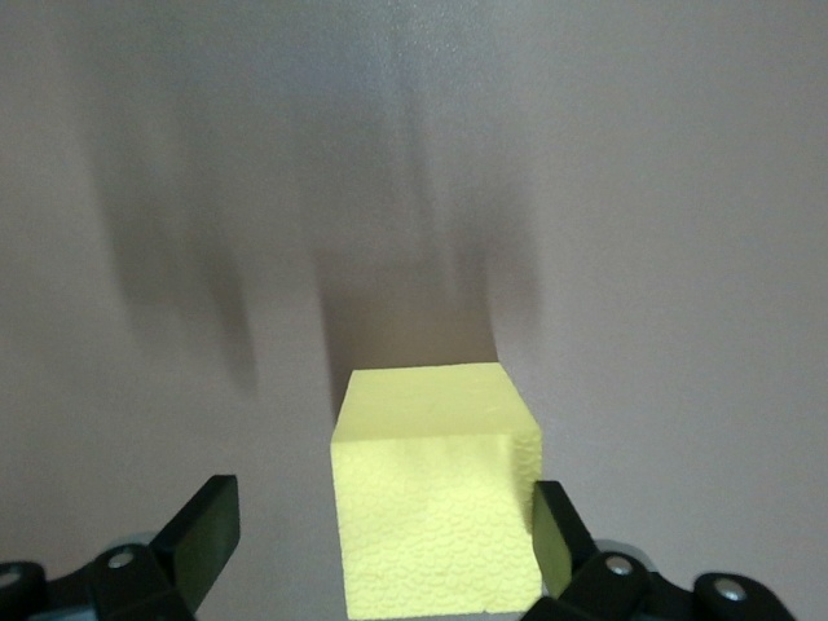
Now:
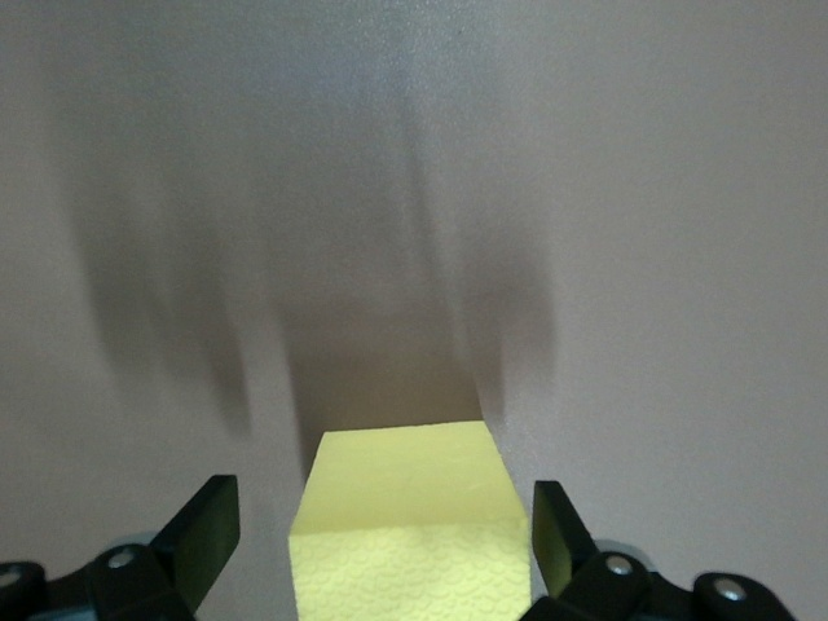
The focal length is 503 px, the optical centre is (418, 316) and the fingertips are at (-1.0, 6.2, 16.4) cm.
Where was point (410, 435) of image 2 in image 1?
[432, 372]
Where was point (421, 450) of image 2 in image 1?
[442, 384]
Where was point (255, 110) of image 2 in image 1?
[266, 85]
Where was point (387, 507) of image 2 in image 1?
[416, 423]
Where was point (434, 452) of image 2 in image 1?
[453, 385]
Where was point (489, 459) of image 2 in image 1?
[505, 390]
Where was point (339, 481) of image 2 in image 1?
[372, 405]
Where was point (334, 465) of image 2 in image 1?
[366, 393]
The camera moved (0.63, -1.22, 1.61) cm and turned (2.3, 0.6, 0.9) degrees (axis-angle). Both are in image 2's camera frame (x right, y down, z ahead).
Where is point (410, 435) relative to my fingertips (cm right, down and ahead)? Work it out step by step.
Match in image 1: (432, 372)
Lens distortion: small
Without the rotation = (432, 372) rotated by (-2.3, -0.6, -0.9) degrees = (428, 392)
Shift in y = 392 - 435 = -43 px
Pixels from centre = 392 - 316 = 76 px
Depth = (focal length * move down - pixels from centre * move ahead) / shift = (503 * (-1.22) - 76 * 1.61) / (-43) = (-613.66 - 122.36) / (-43) = -736.02 / (-43) = 17.1 cm
Right of the camera = (x - centre x) * depth / focal length = (410 - 418) * 17.1 / 503 = -0.3 cm
Down from the camera = (y - centre y) * depth / focal length = (435 - 316) * 17.1 / 503 = 4.0 cm
From the fingertips = (right, down, depth) - fingertips = (-0.3, 4.0, 17.1) - (-1.0, 6.2, 16.4) = (0.7, -2.2, 0.7) cm
If I closed now, would that point be between the fingertips? no
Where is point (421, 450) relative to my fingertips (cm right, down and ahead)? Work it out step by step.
Match in image 1: (442, 384)
Lens distortion: small
Without the rotation = (442, 384) rotated by (-2.3, -0.6, -0.9) degrees = (438, 404)
Shift in y = 404 - 450 = -46 px
Pixels from centre = 404 - 316 = 88 px
Depth = (focal length * move down - pixels from centre * move ahead) / shift = (503 * (-1.22) - 88 * 1.61) / (-46) = (-613.66 - 141.68) / (-46) = -755.34 / (-46) = 16.4 cm
Right of the camera = (x - centre x) * depth / focal length = (421 - 418) * 16.4 / 503 = 0.1 cm
Down from the camera = (y - centre y) * depth / focal length = (450 - 316) * 16.4 / 503 = 4.4 cm
From the fingertips = (right, down, depth) - fingertips = (0.1, 4.4, 16.4) - (-1.0, 6.2, 16.4) = (1.1, -1.8, 0.0) cm
If I closed now, would that point be between the fingertips? maybe
